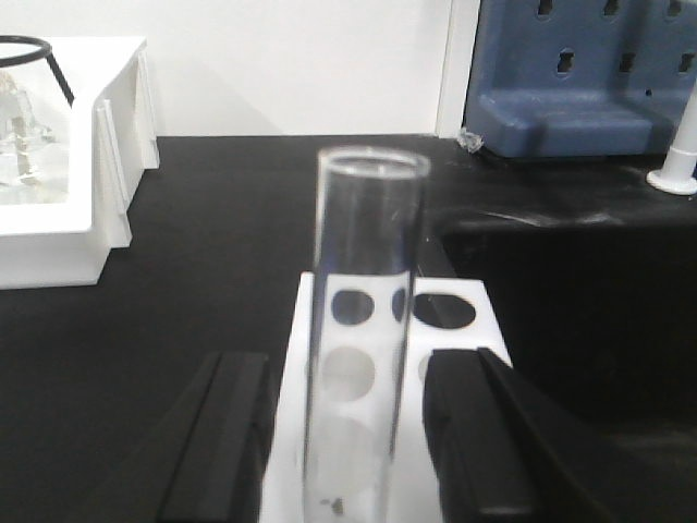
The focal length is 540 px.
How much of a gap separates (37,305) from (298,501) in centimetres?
27.3

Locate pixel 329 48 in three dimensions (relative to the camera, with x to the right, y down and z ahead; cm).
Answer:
(-1.9, -20.2, 55.0)

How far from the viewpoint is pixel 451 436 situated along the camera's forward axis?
88mm

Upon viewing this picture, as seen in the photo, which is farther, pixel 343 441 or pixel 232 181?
pixel 232 181

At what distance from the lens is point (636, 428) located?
581 mm

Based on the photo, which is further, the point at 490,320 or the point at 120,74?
the point at 120,74

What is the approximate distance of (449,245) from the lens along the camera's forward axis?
42.9cm

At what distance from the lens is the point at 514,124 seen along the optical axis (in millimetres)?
499

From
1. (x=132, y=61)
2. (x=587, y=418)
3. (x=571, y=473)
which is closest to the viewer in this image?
(x=571, y=473)

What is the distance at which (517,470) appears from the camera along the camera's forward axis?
80 mm

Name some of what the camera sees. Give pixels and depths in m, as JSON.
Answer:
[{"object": "test tube", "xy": [359, 339], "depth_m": 0.106}]

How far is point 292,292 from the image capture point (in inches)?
13.73

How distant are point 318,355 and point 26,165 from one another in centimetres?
35.3

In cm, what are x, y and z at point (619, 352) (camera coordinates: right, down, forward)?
(26.0, 10.2, 52.2)

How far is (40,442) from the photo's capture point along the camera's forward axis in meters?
0.248

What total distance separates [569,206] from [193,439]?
0.441 meters

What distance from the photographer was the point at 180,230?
0.410 m

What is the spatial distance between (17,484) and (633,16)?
619mm
